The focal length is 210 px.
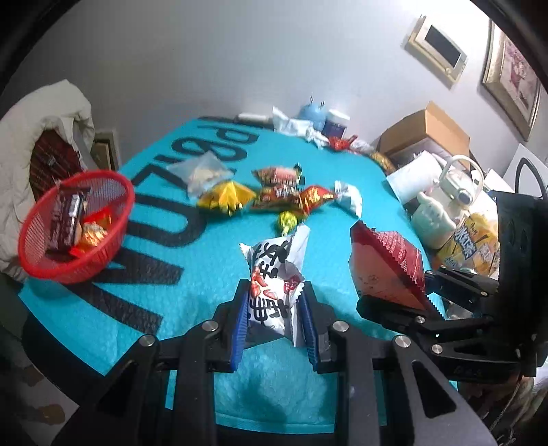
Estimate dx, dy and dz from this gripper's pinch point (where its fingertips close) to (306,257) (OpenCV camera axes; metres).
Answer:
(0.043, -0.004, 0.134)

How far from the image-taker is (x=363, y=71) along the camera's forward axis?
0.468m

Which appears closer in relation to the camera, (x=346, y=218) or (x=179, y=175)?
(x=179, y=175)

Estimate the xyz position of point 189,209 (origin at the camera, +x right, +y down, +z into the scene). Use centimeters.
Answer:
(-11.7, -3.3, 28.0)

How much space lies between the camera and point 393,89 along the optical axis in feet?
1.591

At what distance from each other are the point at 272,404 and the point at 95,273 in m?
0.218

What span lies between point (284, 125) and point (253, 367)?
58.2 centimetres

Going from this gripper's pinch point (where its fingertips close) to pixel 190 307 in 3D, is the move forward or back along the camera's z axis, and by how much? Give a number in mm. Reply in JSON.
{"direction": "forward", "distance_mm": 57}

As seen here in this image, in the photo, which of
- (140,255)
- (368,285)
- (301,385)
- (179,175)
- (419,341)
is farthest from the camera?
(179,175)

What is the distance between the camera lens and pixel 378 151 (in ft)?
2.058

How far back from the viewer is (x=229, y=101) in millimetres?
586

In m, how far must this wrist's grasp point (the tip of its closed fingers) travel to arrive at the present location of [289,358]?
0.094

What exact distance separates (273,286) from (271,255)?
17mm

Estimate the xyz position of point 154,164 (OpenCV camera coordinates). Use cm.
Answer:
(-22.4, -13.0, 34.0)

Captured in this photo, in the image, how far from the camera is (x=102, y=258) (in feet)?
0.518

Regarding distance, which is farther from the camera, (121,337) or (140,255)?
(140,255)

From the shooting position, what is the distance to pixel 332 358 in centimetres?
6.5

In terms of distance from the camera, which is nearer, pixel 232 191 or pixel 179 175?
pixel 232 191

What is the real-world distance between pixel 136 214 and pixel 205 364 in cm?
26.5

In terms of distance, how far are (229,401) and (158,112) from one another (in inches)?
33.65

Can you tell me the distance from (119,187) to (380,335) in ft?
1.235

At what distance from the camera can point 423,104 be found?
1.609ft

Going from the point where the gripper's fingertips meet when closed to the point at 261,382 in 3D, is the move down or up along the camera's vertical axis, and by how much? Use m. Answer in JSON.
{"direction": "down", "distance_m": 0.096}

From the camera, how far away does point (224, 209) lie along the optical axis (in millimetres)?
250

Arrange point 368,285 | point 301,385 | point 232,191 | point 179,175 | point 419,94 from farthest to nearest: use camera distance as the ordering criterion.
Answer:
1. point 419,94
2. point 179,175
3. point 232,191
4. point 301,385
5. point 368,285

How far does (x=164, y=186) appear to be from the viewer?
30.4cm

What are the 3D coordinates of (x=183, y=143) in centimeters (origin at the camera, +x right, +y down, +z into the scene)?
(-20.1, -20.2, 41.4)
